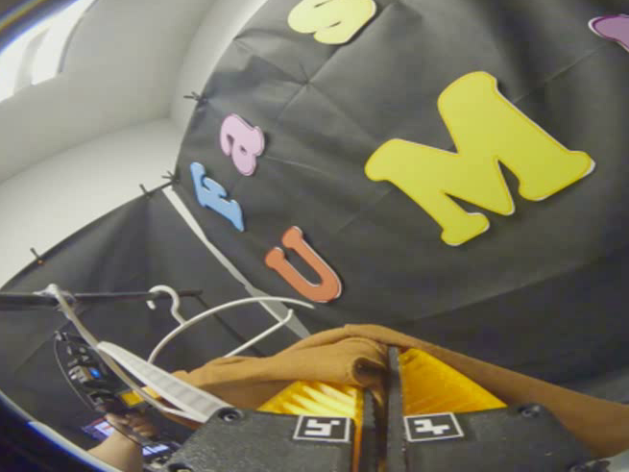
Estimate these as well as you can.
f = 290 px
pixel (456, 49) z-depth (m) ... 0.342
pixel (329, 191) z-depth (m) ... 0.719
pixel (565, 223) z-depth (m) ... 0.387
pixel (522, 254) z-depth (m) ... 0.490
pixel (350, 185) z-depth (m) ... 0.676
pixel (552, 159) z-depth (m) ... 0.346
